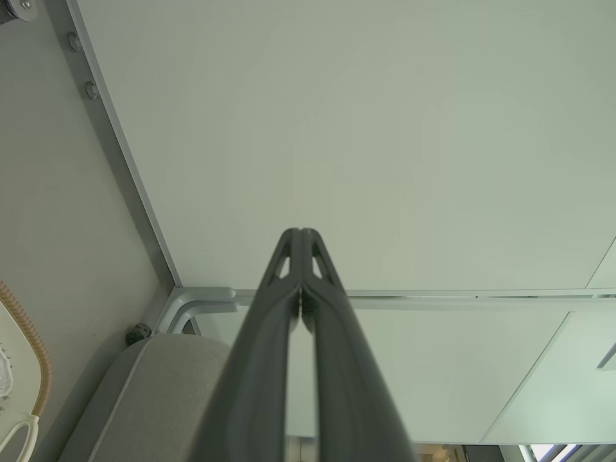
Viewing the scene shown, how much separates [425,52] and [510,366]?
103.8cm

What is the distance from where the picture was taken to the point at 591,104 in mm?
564

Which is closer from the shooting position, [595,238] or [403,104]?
[403,104]

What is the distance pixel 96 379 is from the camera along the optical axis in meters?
0.672

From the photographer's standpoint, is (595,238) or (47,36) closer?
(47,36)

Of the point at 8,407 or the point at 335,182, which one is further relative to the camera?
the point at 335,182

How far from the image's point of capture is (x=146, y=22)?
511 mm

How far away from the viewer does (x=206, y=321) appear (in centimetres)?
103.1

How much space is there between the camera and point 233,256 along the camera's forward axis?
84.3 cm

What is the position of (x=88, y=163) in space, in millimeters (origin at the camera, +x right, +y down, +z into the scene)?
(-474, -147, 640)

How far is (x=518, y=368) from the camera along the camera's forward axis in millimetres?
1074

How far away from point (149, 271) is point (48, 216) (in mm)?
369

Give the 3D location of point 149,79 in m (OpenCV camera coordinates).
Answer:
(-0.303, -0.292, 0.569)

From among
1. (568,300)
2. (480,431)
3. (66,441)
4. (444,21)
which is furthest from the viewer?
(480,431)

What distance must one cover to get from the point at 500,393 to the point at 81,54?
1635 millimetres

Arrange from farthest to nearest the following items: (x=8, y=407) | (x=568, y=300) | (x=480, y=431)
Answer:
(x=480, y=431)
(x=568, y=300)
(x=8, y=407)

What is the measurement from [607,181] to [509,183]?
0.663 feet

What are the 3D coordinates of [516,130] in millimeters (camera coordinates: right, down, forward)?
(397, -192, 599)

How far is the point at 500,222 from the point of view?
73.2 centimetres

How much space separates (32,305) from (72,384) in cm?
20.2

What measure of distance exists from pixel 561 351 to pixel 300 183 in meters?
0.997

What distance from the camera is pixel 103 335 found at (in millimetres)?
695

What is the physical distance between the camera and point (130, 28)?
517 mm
